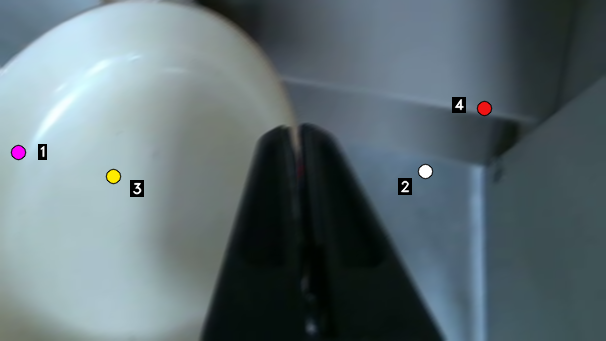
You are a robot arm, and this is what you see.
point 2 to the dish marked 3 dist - 0.853 m.
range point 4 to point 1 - 0.505 m.
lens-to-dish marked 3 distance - 0.179 m.
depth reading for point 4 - 0.536 m.
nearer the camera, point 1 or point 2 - Point 1.
